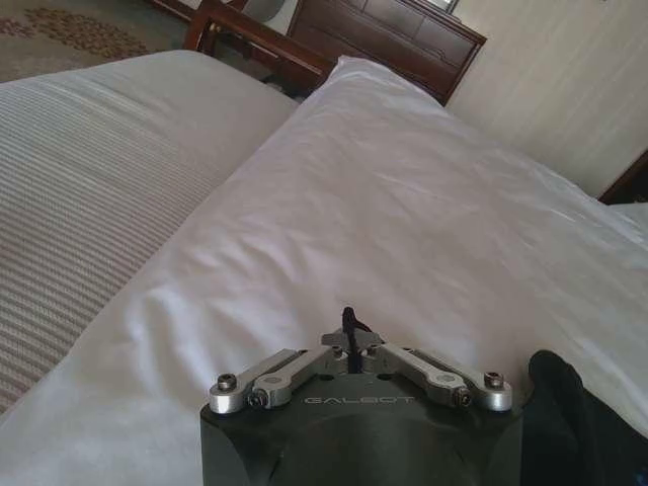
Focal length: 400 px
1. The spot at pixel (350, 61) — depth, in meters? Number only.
1.26
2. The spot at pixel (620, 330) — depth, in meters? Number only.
0.52
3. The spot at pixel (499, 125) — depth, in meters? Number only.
3.10
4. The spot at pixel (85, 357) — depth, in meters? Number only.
0.22
